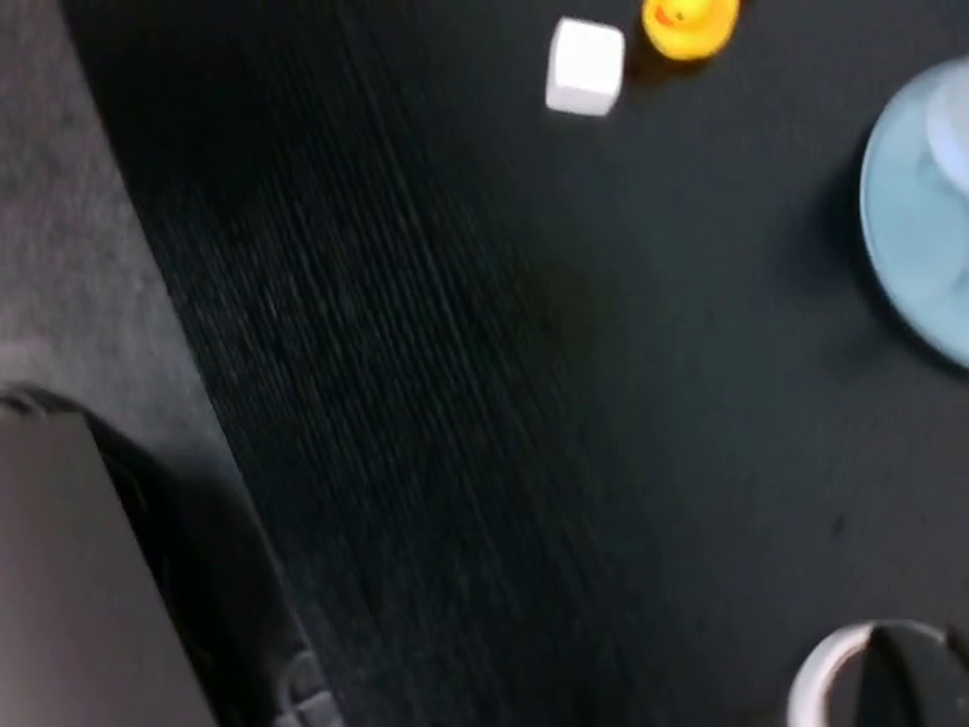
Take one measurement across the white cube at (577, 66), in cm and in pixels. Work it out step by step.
Physical size ≈ 3.9 cm
Edges: (550, 63), (622, 72)
Apparent size = sqrt((622 - 550)^2 + (72 - 63)^2) = 73 px
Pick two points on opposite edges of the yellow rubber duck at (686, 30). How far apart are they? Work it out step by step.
Physical size ≈ 4.8 cm
Edges: (646, 30), (730, 30)
Apparent size = 730 - 646 = 84 px
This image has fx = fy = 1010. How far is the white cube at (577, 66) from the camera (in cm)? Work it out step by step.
Depth = focal length * physical size / apparent size = 1010 * 3.9 / 73 = 54.0 cm
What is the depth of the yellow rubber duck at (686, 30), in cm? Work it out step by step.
Depth = focal length * physical size / apparent size = 1010 * 4.8 / 84 = 57.7 cm
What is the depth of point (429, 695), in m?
0.495
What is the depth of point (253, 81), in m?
0.536
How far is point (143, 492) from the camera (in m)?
1.227
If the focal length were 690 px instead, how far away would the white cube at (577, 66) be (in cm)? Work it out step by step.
Depth = focal length * physical size / apparent size = 690 * 3.9 / 73 = 36.9 cm
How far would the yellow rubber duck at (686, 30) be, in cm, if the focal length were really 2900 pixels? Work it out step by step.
Depth = focal length * physical size / apparent size = 2900 * 4.8 / 84 = 165.7 cm
